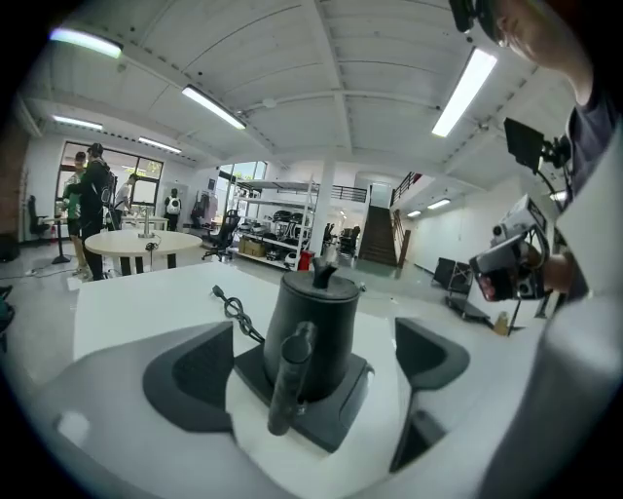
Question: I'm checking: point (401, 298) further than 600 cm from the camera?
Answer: no

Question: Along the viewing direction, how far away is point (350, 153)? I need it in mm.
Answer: 2727 mm

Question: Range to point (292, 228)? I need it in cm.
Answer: 274.8 cm

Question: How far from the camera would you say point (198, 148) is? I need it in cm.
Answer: 283.6 cm

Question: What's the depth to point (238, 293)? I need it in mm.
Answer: 436 mm

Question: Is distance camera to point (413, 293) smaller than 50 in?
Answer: no

